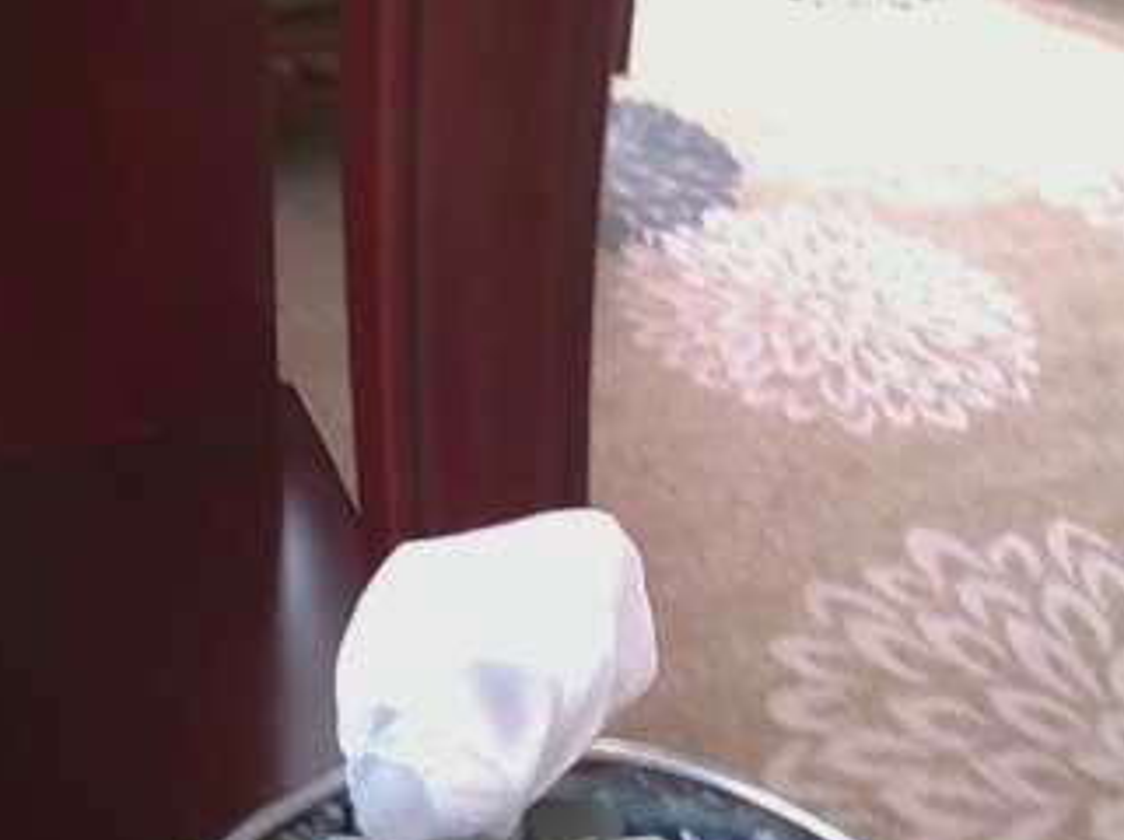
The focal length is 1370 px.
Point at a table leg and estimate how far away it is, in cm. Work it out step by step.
Position in the image: (474, 82)
Opposite edges: (341, 104), (607, 113)
Span in pixels = √((607 − 341)² + (113 − 104)²) = 266 px
Real span ≈ 7.0 cm
Distance from the camera = focal length × real span / span in pixels = 1370 × 7.0 / 266 = 36.1 cm
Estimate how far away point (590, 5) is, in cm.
34.3
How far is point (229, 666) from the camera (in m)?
0.64
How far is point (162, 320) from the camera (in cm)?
74.2
